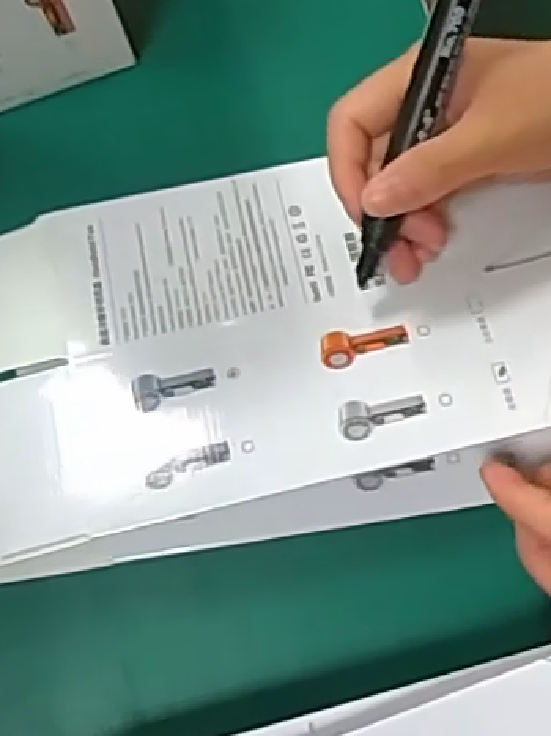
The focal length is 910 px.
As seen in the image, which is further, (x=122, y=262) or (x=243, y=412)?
(x=122, y=262)

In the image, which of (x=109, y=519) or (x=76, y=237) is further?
(x=76, y=237)

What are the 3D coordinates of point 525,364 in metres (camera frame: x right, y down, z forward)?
(0.091, -0.001, 0.327)

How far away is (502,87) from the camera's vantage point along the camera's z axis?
1.010 ft

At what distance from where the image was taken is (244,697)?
1.133 feet

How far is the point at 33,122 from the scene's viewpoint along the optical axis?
1.299ft

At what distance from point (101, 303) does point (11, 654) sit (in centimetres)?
13.5

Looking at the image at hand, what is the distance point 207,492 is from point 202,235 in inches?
4.20

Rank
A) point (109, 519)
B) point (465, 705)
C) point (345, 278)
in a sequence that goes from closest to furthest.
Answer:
point (465, 705)
point (109, 519)
point (345, 278)

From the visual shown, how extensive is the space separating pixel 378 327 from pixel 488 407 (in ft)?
0.170

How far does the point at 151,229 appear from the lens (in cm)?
37.2

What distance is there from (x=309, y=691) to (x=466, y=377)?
0.133 meters

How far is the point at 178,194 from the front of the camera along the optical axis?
0.377m

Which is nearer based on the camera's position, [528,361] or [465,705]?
[465,705]

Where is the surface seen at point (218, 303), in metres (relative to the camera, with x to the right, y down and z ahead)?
(-0.022, -0.025, 0.354)

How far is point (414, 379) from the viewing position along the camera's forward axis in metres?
0.329

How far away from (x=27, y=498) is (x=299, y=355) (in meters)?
0.109

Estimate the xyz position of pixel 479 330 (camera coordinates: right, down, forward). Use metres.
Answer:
(0.076, -0.014, 0.335)

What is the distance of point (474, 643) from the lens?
0.345 meters

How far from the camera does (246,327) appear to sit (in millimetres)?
347

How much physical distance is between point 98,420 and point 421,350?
12.1cm

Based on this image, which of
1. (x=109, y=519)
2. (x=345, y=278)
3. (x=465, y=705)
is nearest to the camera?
(x=465, y=705)

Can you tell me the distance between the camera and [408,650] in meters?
0.346
